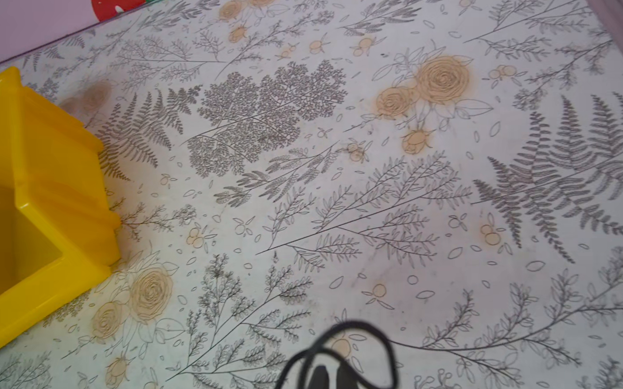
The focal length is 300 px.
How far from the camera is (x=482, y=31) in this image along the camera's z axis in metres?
0.24

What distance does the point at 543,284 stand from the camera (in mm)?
163

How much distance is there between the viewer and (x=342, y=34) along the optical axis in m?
0.28

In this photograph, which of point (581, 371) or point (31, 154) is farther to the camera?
point (31, 154)

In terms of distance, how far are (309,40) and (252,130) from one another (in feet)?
0.33

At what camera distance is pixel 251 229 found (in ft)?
0.77

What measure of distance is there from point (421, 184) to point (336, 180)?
0.06 m

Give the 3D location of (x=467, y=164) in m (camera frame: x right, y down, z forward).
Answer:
(0.110, -0.019, 0.204)

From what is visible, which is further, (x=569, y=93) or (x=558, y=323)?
(x=569, y=93)

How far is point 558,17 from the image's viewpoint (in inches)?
8.86

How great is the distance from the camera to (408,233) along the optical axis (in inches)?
7.79

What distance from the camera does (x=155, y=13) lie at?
1.267 feet

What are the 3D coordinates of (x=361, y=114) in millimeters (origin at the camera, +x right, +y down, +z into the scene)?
(42, -60, 245)

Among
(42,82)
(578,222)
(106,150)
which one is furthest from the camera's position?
(42,82)

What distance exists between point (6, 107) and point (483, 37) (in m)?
0.40

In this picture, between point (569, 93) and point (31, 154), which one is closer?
point (569, 93)

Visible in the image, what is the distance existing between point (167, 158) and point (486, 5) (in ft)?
1.01

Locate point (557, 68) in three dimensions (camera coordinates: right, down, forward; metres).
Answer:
(0.180, -0.086, 0.210)

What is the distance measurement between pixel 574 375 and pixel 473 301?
0.190 feet

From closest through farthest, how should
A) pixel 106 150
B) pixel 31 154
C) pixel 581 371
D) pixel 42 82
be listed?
pixel 581 371 → pixel 31 154 → pixel 106 150 → pixel 42 82

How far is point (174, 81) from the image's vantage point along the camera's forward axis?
328mm

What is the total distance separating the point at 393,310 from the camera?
18.3cm

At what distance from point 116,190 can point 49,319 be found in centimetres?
11.3
